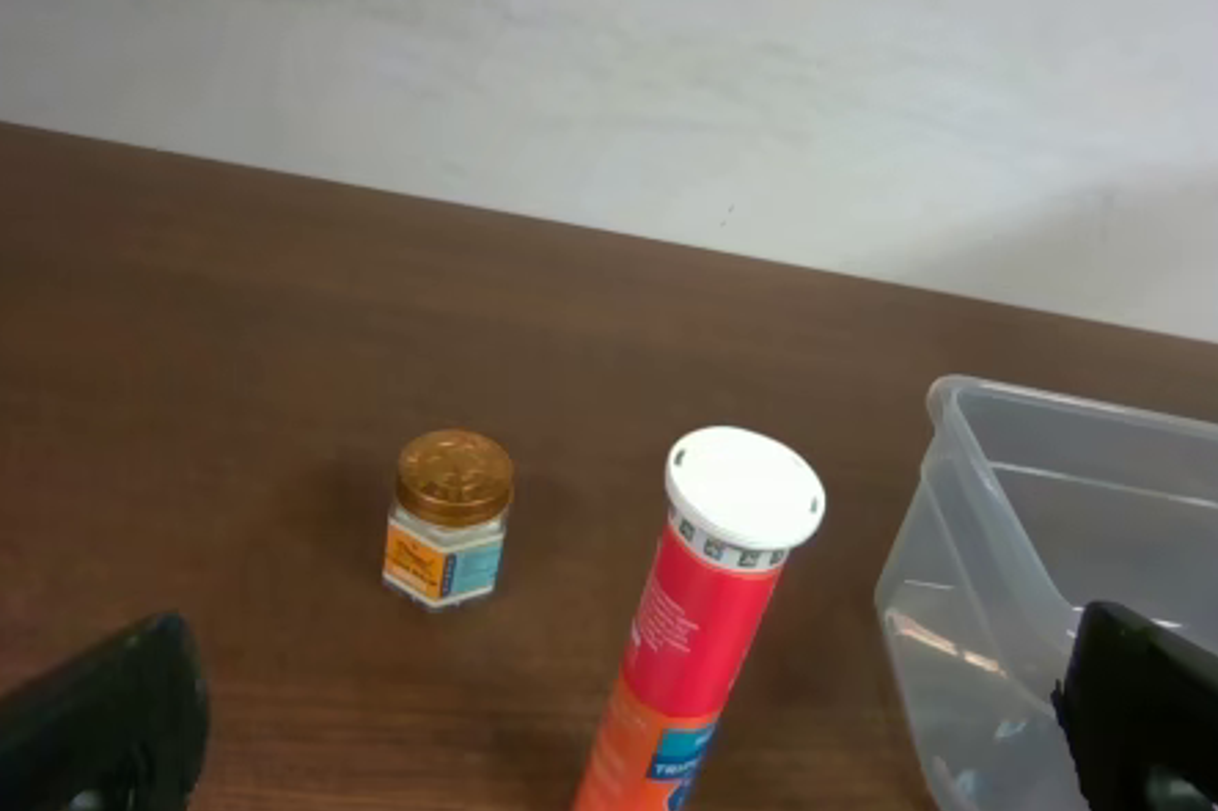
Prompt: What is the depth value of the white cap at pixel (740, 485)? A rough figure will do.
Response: about 18 cm

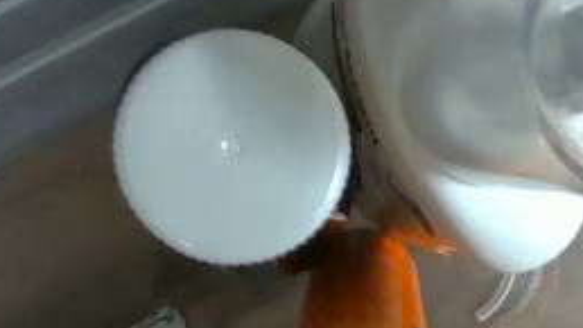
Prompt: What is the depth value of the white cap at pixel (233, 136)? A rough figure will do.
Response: about 9 cm

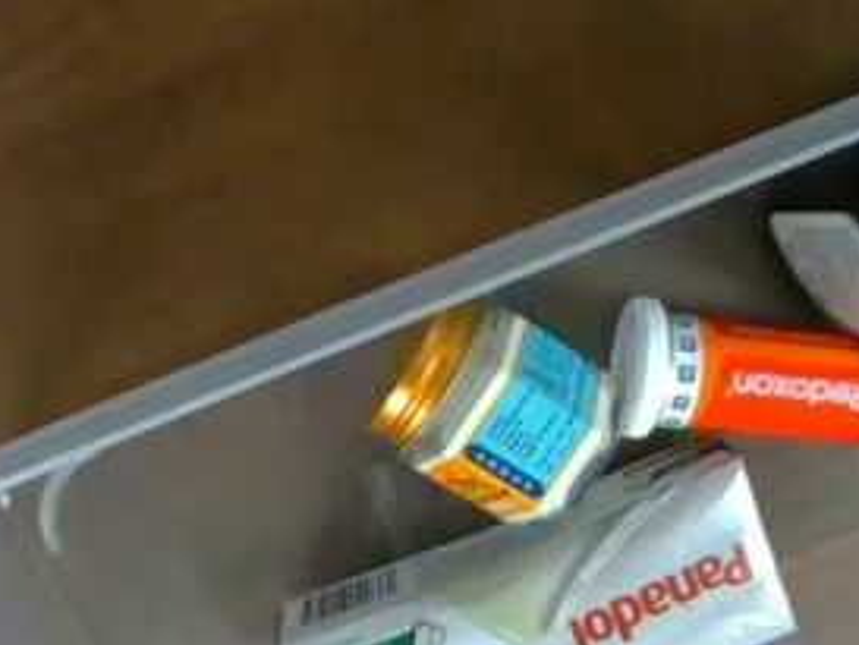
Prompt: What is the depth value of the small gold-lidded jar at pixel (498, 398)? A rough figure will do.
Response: about 23 cm

